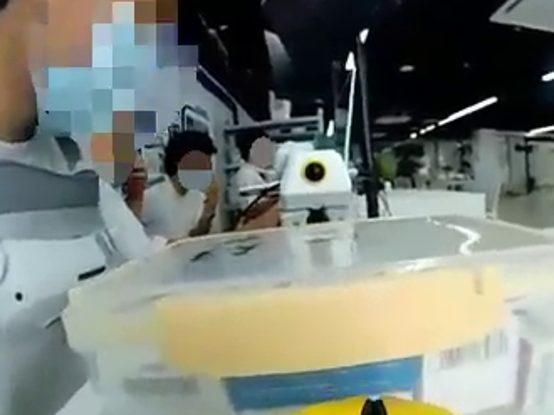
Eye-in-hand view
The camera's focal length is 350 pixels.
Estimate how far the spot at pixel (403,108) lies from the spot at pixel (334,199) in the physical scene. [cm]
476.9
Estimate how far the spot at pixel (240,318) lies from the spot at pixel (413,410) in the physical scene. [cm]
6.3
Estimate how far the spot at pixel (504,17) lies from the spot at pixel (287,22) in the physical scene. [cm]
292.2
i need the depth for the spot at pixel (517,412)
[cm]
12.8
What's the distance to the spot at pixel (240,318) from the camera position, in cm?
11.5
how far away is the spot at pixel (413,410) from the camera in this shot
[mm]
88
